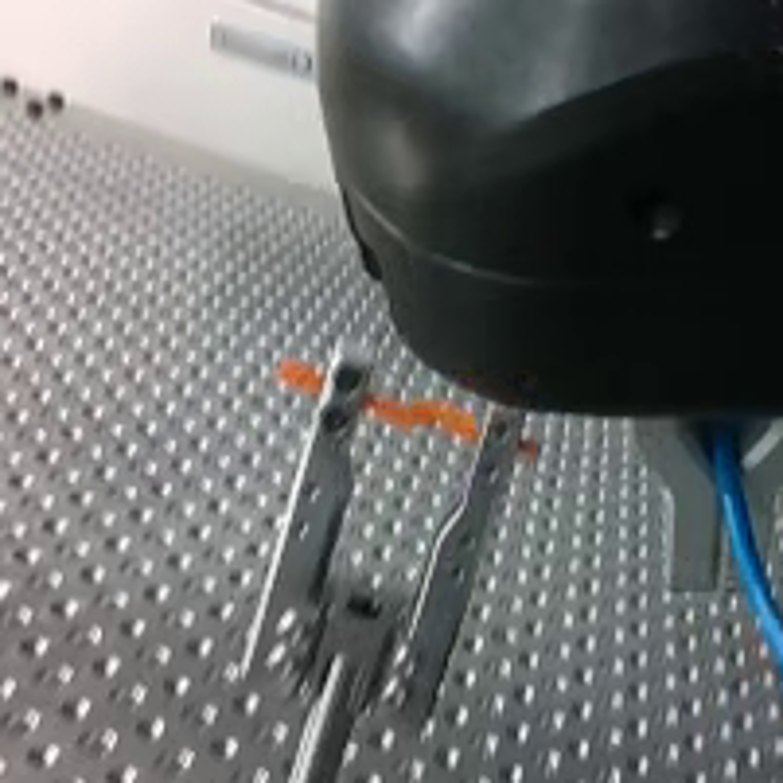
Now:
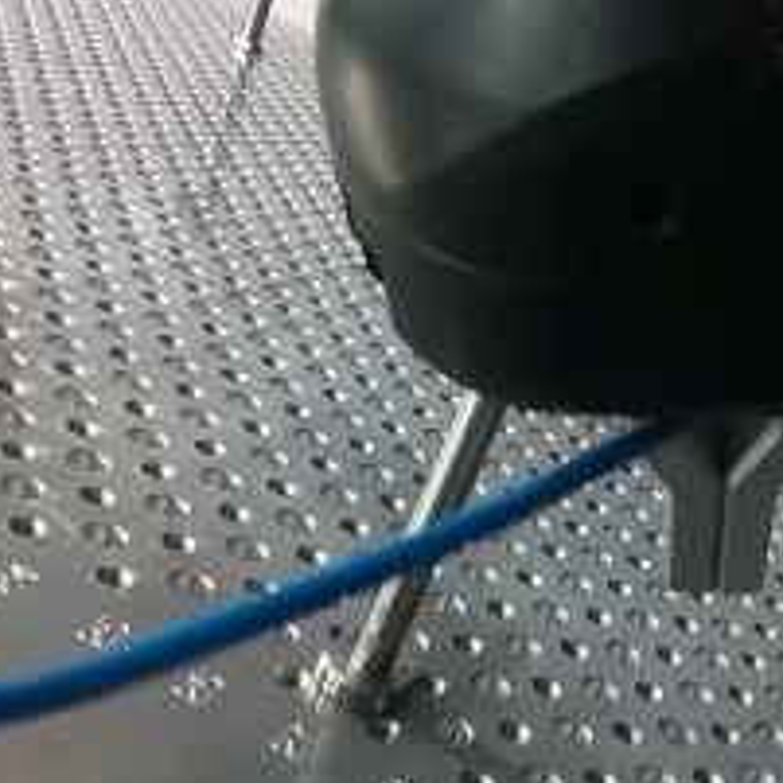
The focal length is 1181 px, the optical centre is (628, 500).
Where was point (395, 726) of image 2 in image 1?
out of view
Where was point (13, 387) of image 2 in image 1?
out of view
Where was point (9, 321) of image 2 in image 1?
out of view
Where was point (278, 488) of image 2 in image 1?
out of view
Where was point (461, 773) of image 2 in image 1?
out of view
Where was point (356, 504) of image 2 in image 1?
out of view
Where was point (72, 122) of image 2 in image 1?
out of view
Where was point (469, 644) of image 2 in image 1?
out of view
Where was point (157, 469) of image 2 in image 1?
out of view
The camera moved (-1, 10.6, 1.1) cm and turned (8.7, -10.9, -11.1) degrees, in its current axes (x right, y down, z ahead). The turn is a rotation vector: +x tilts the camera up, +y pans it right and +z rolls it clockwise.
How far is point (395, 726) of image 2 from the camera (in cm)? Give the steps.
Match in image 1: out of view, so can't triangulate
Estimated depth ≈ 22.4 cm
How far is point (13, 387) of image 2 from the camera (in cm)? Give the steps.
Match in image 1: out of view, so can't triangulate
Estimated depth ≈ 27.1 cm
